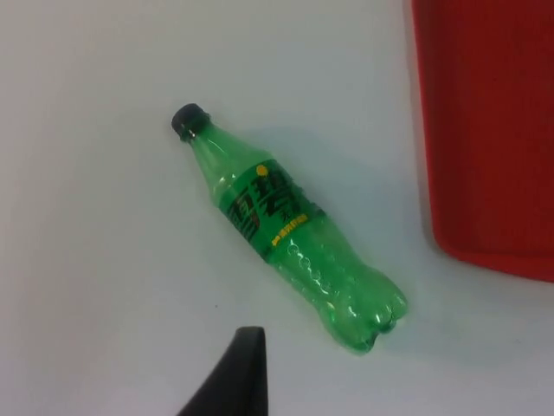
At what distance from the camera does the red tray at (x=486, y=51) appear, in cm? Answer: about 51.1 cm
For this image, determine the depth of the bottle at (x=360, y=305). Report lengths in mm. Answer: about 380 mm
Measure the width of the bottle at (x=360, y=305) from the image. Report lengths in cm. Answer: about 5.5 cm
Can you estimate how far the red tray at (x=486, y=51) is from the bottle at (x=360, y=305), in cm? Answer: about 29.2 cm
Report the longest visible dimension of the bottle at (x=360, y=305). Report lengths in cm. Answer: about 24.0 cm
